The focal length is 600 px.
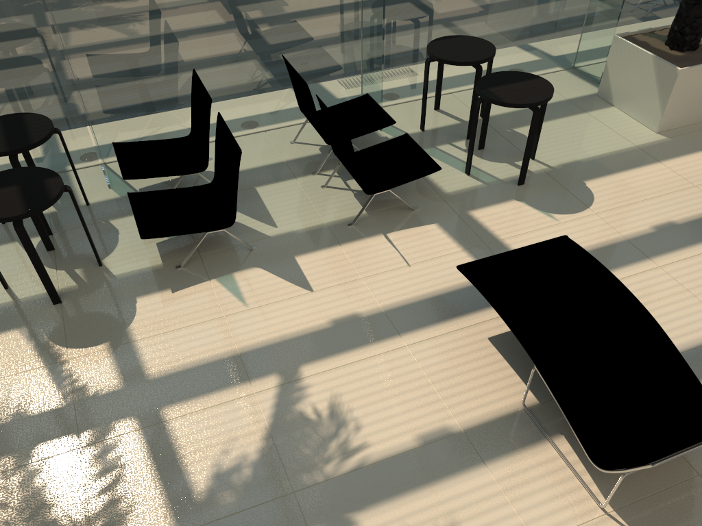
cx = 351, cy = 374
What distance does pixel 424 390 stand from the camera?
4.02m

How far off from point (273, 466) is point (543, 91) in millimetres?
4069

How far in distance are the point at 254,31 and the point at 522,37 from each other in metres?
3.15

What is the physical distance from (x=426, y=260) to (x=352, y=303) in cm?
80

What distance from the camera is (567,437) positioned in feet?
12.3

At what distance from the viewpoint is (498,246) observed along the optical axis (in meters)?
5.05

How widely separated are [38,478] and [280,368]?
1641 mm

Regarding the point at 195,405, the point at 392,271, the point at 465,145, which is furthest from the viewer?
the point at 465,145

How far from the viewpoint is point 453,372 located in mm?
4120

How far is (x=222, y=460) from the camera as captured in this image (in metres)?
3.67

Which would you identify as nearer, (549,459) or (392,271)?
(549,459)

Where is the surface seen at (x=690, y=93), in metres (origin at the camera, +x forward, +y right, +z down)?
(6.07, 3.44, -2.85)

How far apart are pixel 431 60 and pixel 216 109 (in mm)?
2200

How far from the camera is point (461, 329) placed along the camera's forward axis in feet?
14.4

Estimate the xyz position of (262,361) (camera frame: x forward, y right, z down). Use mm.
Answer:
(4207, -625, -86)

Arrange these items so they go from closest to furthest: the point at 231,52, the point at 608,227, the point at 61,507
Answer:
1. the point at 61,507
2. the point at 608,227
3. the point at 231,52

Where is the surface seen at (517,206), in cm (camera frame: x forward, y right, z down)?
(543, 151, -153)

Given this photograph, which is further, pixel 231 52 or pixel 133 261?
pixel 231 52

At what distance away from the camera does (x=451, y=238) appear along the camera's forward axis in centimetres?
513

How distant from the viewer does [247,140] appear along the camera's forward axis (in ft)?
20.7

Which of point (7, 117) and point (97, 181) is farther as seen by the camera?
point (97, 181)

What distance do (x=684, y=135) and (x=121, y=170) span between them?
18.5ft

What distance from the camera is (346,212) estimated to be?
5408mm
